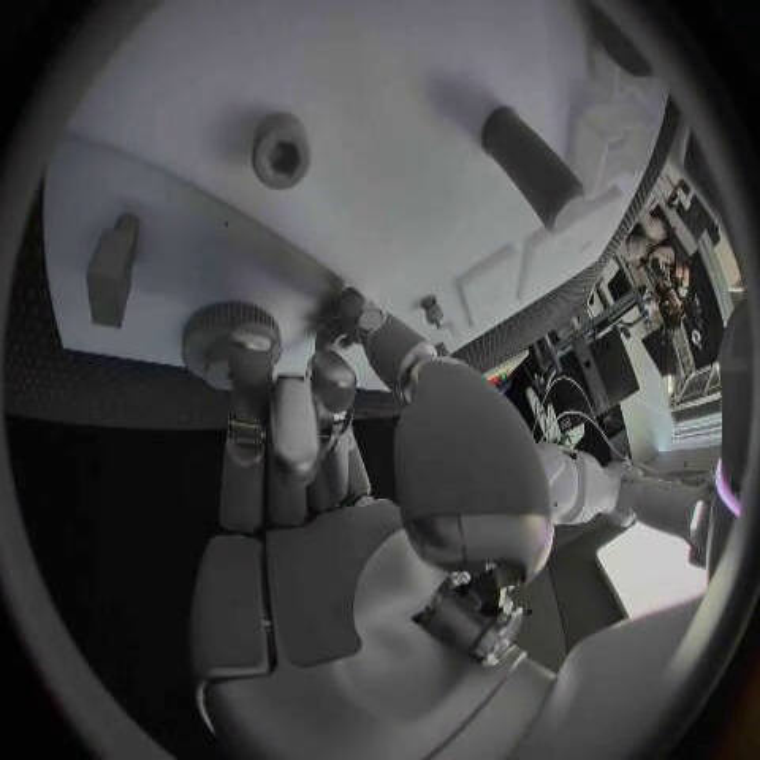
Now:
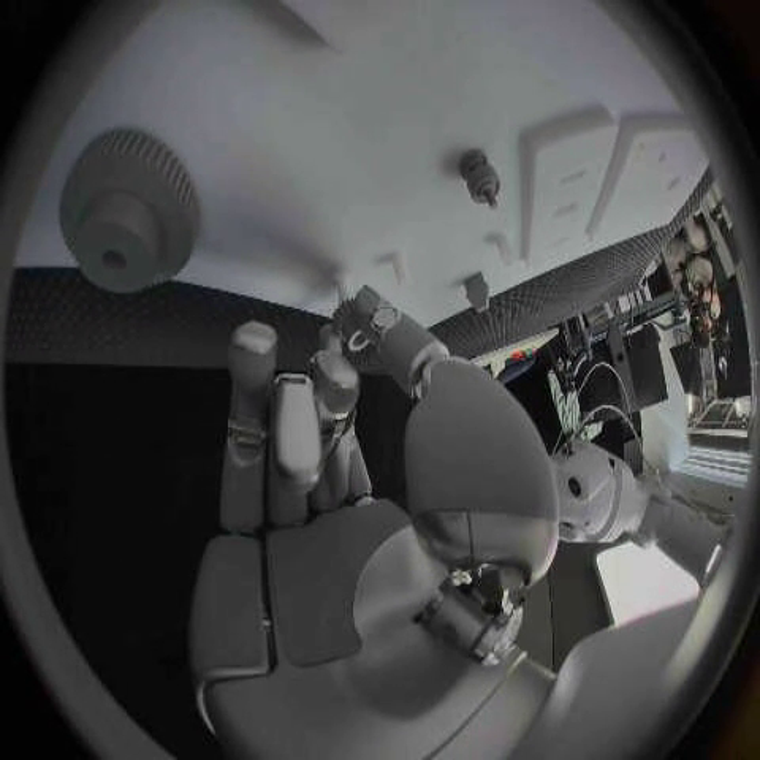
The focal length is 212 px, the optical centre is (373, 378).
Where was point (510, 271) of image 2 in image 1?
[464, 333]
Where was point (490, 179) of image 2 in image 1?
[437, 311]
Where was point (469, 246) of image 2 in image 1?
[431, 330]
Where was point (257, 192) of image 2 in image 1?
[312, 330]
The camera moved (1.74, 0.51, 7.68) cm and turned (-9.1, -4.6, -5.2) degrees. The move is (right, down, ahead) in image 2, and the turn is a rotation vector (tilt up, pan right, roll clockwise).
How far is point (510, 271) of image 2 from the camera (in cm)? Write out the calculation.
In image 1: (464, 333)
Lens distortion: too large to triangulate
Depth by eye ≈ 16.7 cm
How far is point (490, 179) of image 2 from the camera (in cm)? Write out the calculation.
In image 1: (437, 311)
Lens distortion: too large to triangulate
Depth by eye ≈ 6.4 cm
